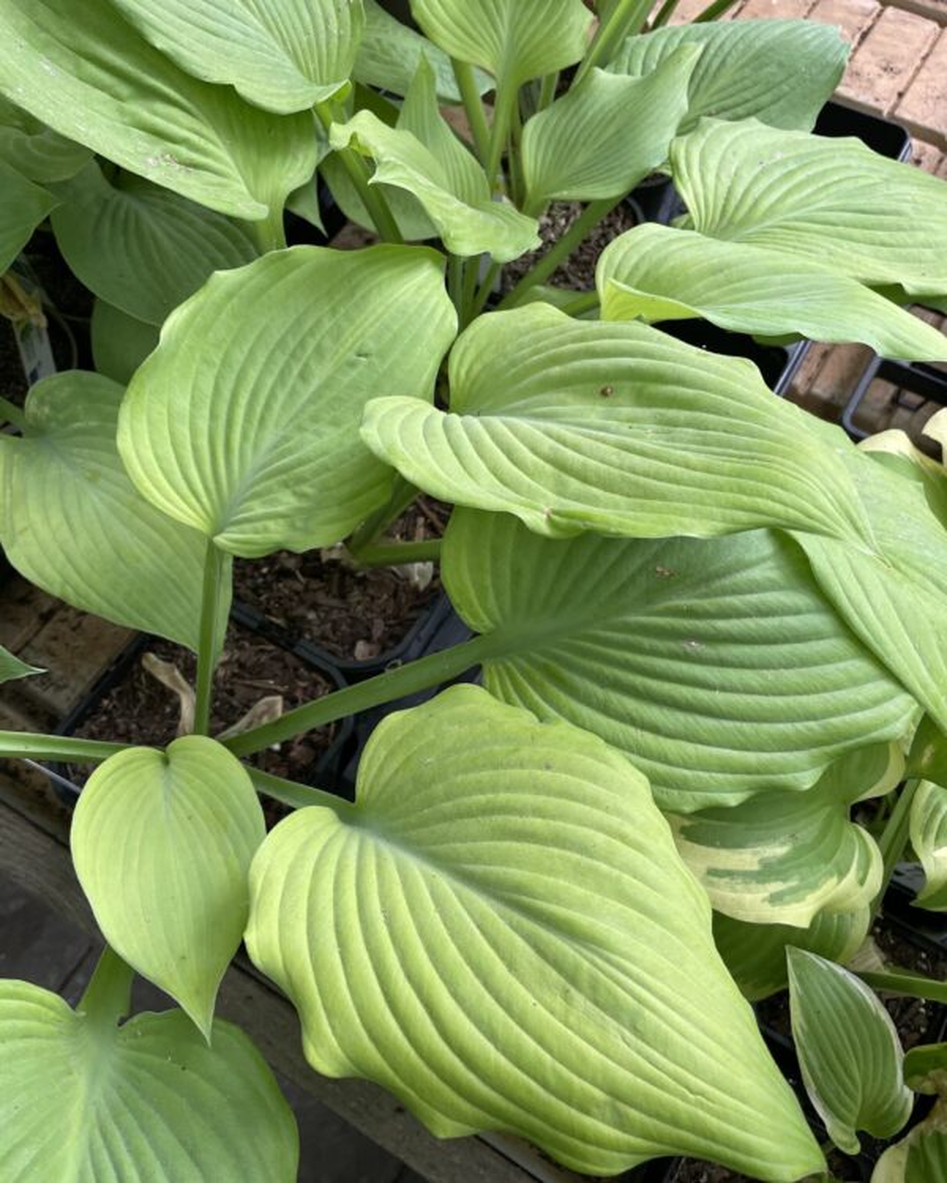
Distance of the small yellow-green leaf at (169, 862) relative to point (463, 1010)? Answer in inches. 6.0
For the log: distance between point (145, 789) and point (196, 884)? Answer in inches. 2.2
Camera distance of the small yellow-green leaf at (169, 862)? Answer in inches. 26.5
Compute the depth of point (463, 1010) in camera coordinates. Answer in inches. 23.4
